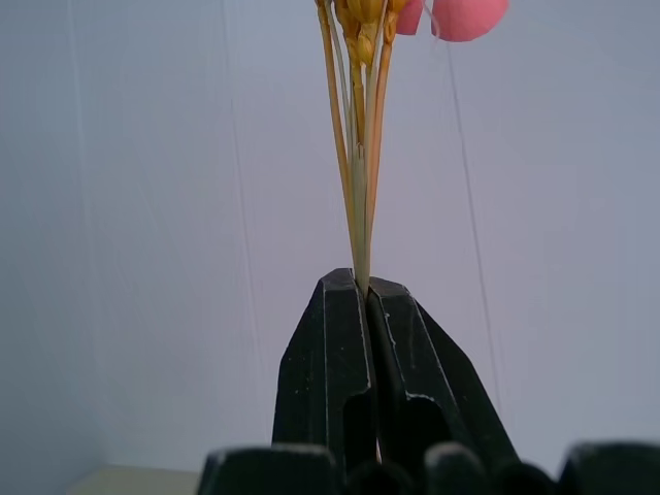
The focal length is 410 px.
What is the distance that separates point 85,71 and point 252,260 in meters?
0.533

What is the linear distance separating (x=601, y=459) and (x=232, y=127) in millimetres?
762

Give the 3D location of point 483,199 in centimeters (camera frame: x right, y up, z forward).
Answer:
(24.6, 7.2, 63.4)

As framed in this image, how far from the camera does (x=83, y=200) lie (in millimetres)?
850

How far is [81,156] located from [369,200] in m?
0.930

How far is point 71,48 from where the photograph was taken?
837 mm

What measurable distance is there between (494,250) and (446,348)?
2.001 feet

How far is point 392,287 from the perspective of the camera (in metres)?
0.085

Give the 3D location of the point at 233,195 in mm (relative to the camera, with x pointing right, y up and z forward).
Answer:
(-169, 93, 754)

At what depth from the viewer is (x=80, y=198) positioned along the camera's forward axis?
0.851 meters

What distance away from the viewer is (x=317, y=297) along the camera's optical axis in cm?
8.0

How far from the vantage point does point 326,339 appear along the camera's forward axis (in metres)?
0.068

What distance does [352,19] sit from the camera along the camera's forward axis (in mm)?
94

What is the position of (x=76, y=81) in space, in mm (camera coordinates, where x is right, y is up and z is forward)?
(-516, 341, 840)

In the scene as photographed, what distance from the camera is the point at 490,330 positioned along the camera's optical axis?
626 millimetres

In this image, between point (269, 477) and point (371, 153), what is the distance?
0.067 meters

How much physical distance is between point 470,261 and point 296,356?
0.618 metres

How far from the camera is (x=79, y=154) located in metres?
0.846
